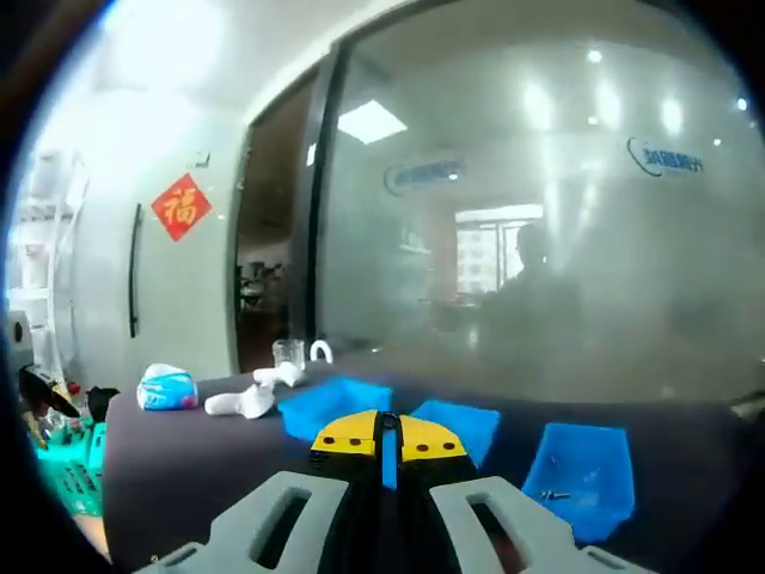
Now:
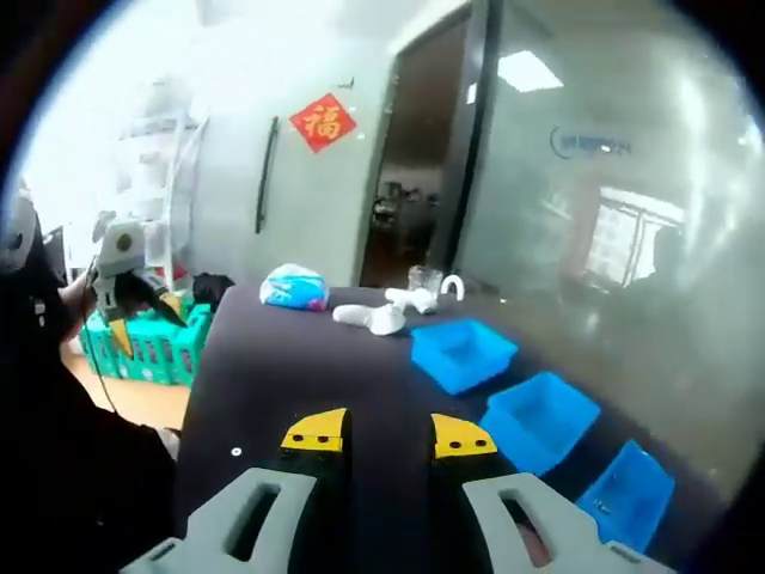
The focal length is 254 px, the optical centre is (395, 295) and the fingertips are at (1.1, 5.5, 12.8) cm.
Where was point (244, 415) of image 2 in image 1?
[153, 524]
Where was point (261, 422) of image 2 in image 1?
[168, 529]
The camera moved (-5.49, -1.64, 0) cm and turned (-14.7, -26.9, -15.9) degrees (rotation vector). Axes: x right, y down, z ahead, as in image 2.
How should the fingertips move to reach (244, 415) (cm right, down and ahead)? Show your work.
In image 1: (153, 524)
Lens distortion: too large to triangulate
Depth ≈ 23.0 cm
Right of the camera ≈ -17.4 cm
Down from the camera ≈ 13.9 cm
From the fingertips = (right, down, depth) - fingertips = (-17.4, 13.9, 23.0) - (1.1, 5.5, 12.8) = (-18.5, 8.4, 10.2) cm
Is that point where the fingertips would close? no
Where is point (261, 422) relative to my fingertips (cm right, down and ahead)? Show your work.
In image 1: (168, 529)
Lens distortion: too large to triangulate
Depth ≈ 23.0 cm
Right of the camera ≈ -15.1 cm
Down from the camera ≈ 14.4 cm
From the fingertips = (right, down, depth) - fingertips = (-15.1, 14.4, 23.0) - (1.1, 5.5, 12.8) = (-16.2, 8.9, 10.2) cm
Is that point where the fingertips would close? no
